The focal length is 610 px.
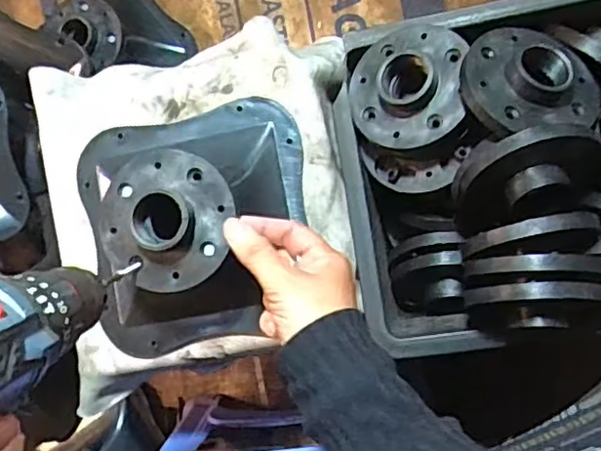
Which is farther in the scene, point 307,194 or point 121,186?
point 307,194

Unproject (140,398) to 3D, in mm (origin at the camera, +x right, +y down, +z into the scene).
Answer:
(-196, 212, 751)

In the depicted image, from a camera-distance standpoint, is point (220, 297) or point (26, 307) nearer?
point (26, 307)

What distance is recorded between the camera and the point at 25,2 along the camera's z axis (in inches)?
31.76

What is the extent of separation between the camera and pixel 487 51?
0.433 m

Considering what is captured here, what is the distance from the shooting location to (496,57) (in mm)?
432

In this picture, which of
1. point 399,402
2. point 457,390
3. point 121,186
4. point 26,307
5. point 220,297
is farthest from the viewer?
point 457,390

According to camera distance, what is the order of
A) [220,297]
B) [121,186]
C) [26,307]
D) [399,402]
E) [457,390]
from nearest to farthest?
[26,307] < [399,402] < [121,186] < [220,297] < [457,390]

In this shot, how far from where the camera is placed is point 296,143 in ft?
1.585

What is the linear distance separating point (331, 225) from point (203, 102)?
0.474ft

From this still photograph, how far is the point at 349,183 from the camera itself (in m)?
0.491

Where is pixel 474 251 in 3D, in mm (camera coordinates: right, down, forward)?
(124, 18, 436)

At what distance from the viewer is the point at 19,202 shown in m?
0.669

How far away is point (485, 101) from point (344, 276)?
0.151 meters

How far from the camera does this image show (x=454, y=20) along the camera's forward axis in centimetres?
48.2

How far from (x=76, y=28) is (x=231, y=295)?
41.1 cm

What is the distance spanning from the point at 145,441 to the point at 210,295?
1.163 ft

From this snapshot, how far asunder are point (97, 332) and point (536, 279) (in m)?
0.338

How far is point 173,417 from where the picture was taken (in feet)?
2.462

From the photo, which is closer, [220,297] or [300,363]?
[300,363]

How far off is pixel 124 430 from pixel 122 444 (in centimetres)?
1.7

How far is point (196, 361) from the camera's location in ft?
1.622

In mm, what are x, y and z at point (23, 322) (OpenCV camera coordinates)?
(-116, 41, 258)
